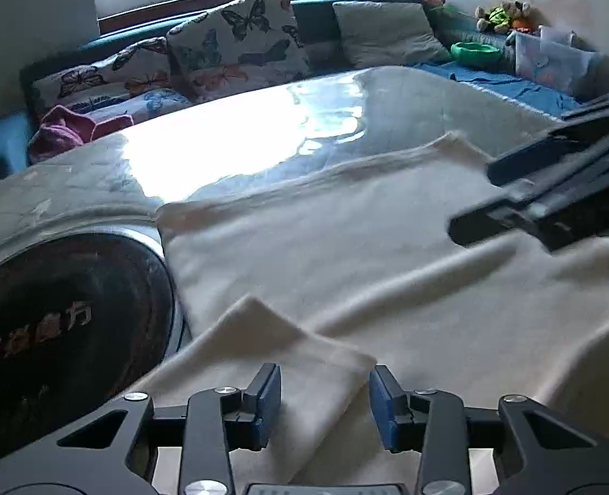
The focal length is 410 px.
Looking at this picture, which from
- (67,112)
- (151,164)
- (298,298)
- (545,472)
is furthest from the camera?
(67,112)

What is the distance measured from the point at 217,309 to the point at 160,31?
1.82 meters

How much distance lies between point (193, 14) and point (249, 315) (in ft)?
6.67

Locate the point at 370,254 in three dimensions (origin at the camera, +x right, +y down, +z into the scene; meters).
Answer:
(0.041, 0.004, 0.256)

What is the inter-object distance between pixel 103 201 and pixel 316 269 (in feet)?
0.78

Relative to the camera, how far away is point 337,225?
28.2cm

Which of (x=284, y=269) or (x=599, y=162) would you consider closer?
(x=599, y=162)

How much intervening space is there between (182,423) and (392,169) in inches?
11.52

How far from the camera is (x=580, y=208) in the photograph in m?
0.13

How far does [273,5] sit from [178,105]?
0.70 metres

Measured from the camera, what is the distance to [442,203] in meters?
0.30

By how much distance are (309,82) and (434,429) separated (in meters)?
0.59

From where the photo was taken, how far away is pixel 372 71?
0.64 meters

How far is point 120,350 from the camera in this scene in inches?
8.69

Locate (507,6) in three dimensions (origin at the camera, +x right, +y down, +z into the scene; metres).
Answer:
(1.106, -1.383, 1.809)

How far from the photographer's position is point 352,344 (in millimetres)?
200

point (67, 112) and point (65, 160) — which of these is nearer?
point (65, 160)

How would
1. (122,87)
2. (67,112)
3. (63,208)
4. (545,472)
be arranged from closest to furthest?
(545,472), (63,208), (67,112), (122,87)

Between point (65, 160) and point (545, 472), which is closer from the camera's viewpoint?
point (545, 472)

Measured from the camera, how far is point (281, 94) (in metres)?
0.56

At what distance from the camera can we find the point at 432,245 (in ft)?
0.85

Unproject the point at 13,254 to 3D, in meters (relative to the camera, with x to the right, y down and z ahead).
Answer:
(-0.268, 0.001, 0.308)

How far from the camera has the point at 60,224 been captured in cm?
33.7
